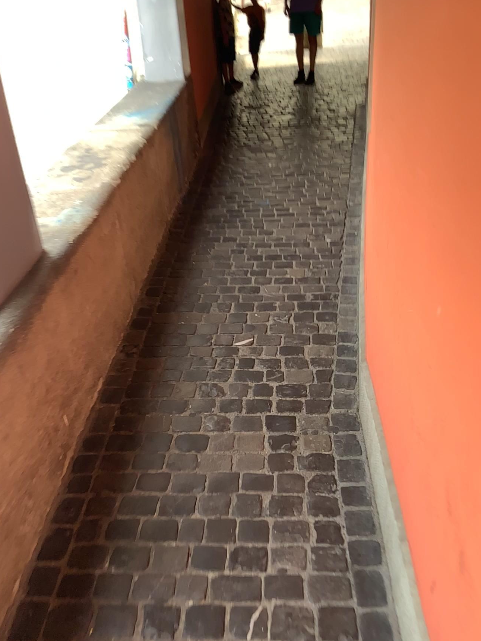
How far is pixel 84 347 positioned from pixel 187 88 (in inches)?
121

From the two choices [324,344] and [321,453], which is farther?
[324,344]

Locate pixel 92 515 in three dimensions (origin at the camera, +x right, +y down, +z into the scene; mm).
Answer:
(-447, 589, 1813)

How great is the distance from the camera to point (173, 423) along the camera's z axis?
2.13 m

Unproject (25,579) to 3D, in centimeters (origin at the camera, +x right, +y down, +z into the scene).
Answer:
(-58, 70, 164)

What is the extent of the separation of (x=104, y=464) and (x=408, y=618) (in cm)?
105

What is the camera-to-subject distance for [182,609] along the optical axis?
5.05 ft

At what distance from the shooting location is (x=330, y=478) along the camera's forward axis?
6.10 ft

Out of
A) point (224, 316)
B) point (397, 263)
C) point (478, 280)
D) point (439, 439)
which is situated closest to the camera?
point (478, 280)

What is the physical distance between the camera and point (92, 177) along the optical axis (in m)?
2.68

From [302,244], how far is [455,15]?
250 centimetres

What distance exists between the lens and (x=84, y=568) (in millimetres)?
1664

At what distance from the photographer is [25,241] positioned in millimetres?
1877

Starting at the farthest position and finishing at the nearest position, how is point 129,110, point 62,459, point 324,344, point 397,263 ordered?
point 129,110
point 324,344
point 62,459
point 397,263

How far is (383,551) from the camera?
5.11 ft

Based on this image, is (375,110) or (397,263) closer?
(397,263)

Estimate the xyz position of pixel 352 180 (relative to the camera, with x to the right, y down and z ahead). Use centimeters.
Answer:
(81, -102, 425)

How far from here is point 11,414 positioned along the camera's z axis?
1582 millimetres

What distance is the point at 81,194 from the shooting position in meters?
2.49

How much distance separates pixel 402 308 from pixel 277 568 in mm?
791

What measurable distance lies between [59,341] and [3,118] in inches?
27.4

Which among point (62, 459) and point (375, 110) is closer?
point (375, 110)

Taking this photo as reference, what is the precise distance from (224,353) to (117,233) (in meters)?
0.73
